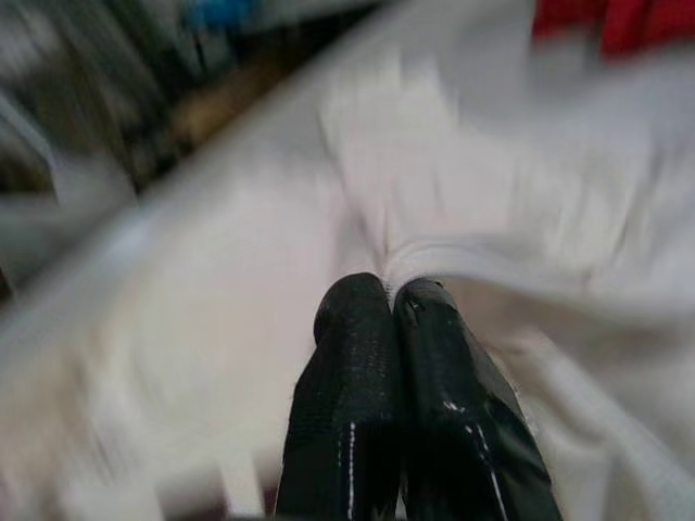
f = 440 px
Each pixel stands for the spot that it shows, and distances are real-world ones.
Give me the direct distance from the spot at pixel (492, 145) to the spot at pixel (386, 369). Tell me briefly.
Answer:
Close to 363 millimeters.
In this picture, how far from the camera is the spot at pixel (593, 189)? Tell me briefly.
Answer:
Around 288 millimeters.
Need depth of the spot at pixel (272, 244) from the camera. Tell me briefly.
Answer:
Maybe 262 millimeters.
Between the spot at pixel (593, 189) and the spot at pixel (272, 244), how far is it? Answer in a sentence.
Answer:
It comes to 210 millimeters.
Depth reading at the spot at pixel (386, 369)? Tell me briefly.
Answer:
Somewhere near 65 millimeters.
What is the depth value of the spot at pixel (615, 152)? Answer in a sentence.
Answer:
It's 299 millimeters away.
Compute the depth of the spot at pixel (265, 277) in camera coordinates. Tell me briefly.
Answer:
About 246 millimeters.
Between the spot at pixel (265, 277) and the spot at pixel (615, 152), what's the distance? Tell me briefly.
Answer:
Just about 247 millimeters.
